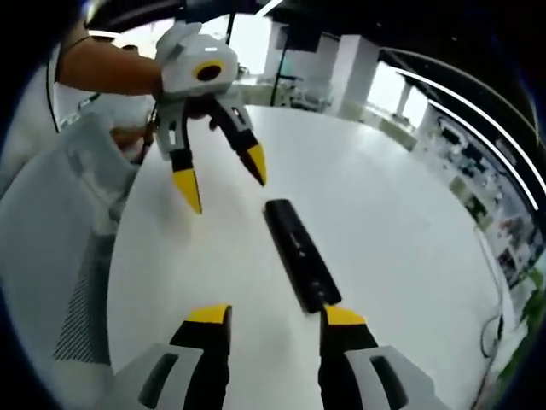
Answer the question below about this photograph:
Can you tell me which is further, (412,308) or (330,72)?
(330,72)

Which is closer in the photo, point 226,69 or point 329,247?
point 226,69

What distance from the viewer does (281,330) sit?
14.6 centimetres

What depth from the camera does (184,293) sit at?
5.94 inches

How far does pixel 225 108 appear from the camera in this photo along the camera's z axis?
0.175 metres

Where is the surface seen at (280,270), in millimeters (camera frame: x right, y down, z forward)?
(6, 58, 191)

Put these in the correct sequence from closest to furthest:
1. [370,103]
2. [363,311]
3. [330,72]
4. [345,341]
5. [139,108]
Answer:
[345,341], [363,311], [139,108], [330,72], [370,103]

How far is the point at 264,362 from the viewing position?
122 mm

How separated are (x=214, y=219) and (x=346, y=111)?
11.035 ft

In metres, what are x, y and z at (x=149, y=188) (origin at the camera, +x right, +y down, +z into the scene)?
(-0.200, -0.046, 0.236)

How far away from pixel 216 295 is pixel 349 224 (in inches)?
8.24

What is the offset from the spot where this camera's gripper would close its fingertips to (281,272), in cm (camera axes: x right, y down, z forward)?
(-0.5, 0.5, 6.1)

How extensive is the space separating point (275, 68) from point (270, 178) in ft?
10.258

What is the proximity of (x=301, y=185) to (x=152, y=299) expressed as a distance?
10.75 inches

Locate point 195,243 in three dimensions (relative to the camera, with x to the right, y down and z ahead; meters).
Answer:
(-0.091, 0.031, 0.192)

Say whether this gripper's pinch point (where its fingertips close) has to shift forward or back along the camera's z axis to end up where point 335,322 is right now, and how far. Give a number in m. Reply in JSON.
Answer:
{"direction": "back", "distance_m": 0.047}

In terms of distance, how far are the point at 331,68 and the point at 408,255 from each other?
11.321 ft

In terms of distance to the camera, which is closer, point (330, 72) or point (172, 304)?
point (172, 304)

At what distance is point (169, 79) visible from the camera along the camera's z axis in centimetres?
11.0

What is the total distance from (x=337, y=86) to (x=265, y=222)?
11.185ft

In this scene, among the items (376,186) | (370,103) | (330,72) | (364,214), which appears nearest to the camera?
(364,214)

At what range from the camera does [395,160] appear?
0.555 metres

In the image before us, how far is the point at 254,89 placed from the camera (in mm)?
1572

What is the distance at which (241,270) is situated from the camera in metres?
0.183

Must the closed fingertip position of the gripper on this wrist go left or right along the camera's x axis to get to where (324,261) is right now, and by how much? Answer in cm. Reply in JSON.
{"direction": "right", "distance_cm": 4.5}

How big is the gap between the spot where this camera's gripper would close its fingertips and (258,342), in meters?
0.064

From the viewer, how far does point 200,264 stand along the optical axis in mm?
177
